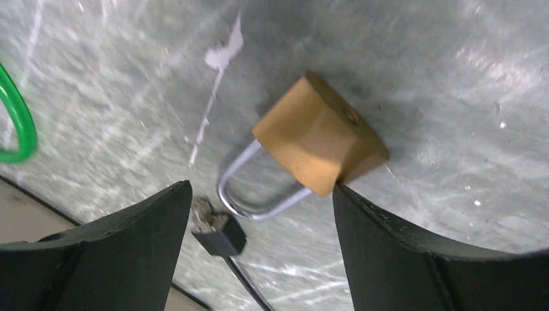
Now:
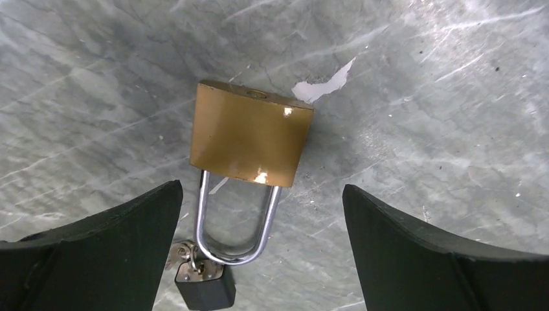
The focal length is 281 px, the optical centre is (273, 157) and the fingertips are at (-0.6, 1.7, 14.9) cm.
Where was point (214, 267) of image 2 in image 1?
[217, 222]
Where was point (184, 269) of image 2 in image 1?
[197, 222]
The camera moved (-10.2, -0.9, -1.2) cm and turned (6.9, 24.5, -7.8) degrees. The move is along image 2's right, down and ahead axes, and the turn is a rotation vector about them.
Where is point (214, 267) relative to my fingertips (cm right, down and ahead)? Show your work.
Same point in image 1: (217, 222)
Lens distortion: small
Corrected for the turn = (217, 222) rotated by (-6.9, -24.5, 7.8) degrees = (51, 258)
Shift in x = 51 - 214 = -163 px
Pixels from centre = 51 - 273 = -222 px
Depth = (focal length × move right - pixels from centre × move ahead) / shift = (281 × (-10.2) - (-222) × (-1.2)) / (-163) = (-2866.2 - 266.4) / (-163) = -3132.6 / (-163) = 19.2 cm
Right of the camera = (x - centre x) × depth / focal length = (214 - 273) × 19.2 / 281 = -4.0 cm
Down from the camera = (y - centre y) × depth / focal length = (267 - 157) × 19.2 / 281 = 7.5 cm
From the fingertips = (right, down, depth) - fingertips = (-4.0, 7.5, 19.2) - (-0.6, 1.7, 14.9) = (-3.4, 5.8, 4.3) cm
Between the fingers? no
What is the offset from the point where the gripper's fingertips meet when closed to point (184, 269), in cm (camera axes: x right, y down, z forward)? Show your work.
Same point in image 1: (197, 222)
Lens distortion: small
Corrected for the turn = (197, 222) rotated by (-6.9, -24.5, 7.8) degrees = (18, 258)
Shift in x = 18 - 184 = -166 px
Pixels from centre = 18 - 273 = -255 px
Depth = (focal length × move right - pixels from centre × move ahead) / shift = (281 × (-10.2) - (-255) × (-1.2)) / (-166) = (-2866.2 - 306) / (-166) = -3172.2 / (-166) = 19.1 cm
Right of the camera = (x - centre x) × depth / focal length = (184 - 273) × 19.1 / 281 = -6.0 cm
Down from the camera = (y - centre y) × depth / focal length = (269 - 157) × 19.1 / 281 = 7.6 cm
From the fingertips = (right, down, depth) - fingertips = (-6.0, 7.6, 19.1) - (-0.6, 1.7, 14.9) = (-5.4, 5.9, 4.2) cm
Between the fingers? no
